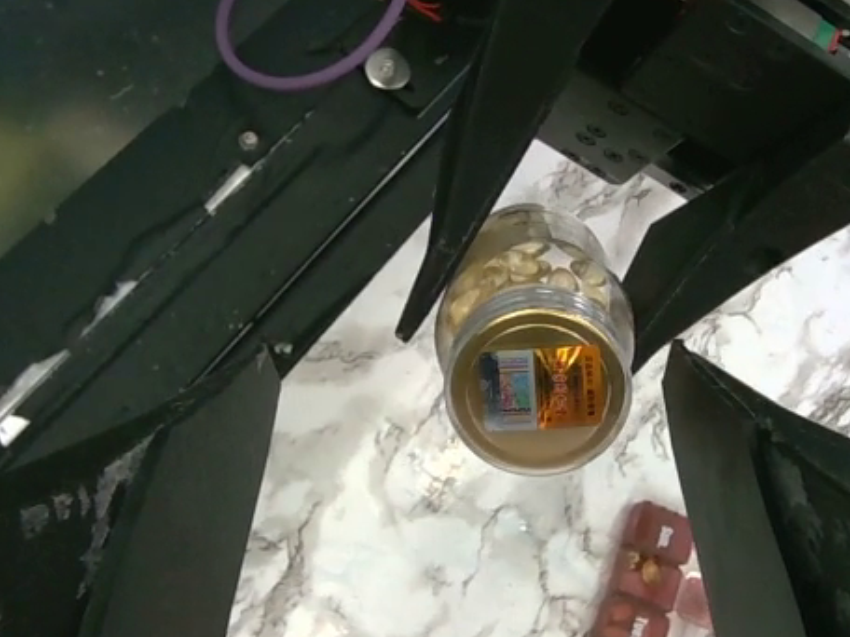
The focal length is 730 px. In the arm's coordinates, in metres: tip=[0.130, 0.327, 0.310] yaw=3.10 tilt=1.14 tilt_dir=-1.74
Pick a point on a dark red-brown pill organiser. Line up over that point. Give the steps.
Dark red-brown pill organiser: at (636, 630)
Spot straight below the gripper: (463, 376)
Error right in the picture ≈ 0.167 m
Error up in the picture ≈ -0.111 m
Picture right, in the arm's axes = (cos(yaw), sin(yaw)) = (cos(3.10), sin(3.10)) = (-0.999, 0.042)
Picture up, in the arm's axes = (-sin(yaw), cos(yaw)) = (-0.042, -0.999)
Move = error right × picture right + error up × picture up = 0.167 × (-0.999, 0.042) + (-0.111) × (-0.042, -0.999) = (-0.162, 0.118) m
Target = tip + move = (0.130, 0.327) + (-0.162, 0.118) = (-0.032, 0.445) m
Distance to move = √((-0.162)² + 0.118²) = 0.200 m
Lined up before moving (within 0.02 m)? 0.200 ≥ 0.02, so no
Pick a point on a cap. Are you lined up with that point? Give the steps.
Cap: at (539, 386)
Spot straight below the gripper: (463, 376)
Error right in the picture ≈ 0.016 m
Error up in the picture ≈ -0.002 m
Picture right, in the arm's axes = (cos(yaw), sin(yaw)) = (cos(3.10), sin(3.10)) = (-0.999, 0.042)
Picture up, in the arm's axes = (-sin(yaw), cos(yaw)) = (-0.042, -0.999)
Move = error right × picture right + error up × picture up = 0.016 × (-0.999, 0.042) + (-0.002) × (-0.042, -0.999) = (-0.016, 0.003) m
Target = tip + move = (0.130, 0.327) + (-0.016, 0.003) = (0.114, 0.330) m
Distance to move = √((-0.016)² + 0.003²) = 0.016 m
Lined up (within 0.02 m)? 0.016 < 0.02, so yes
